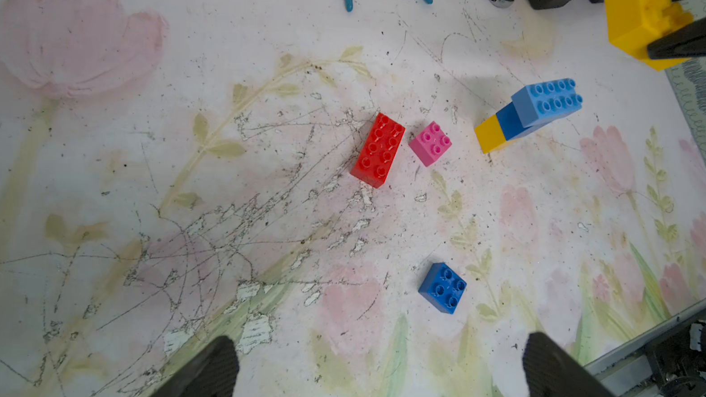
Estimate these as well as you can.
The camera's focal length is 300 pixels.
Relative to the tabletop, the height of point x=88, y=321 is 0.0 cm.
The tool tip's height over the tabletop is 17.5 cm.
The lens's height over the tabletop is 27.5 cm.
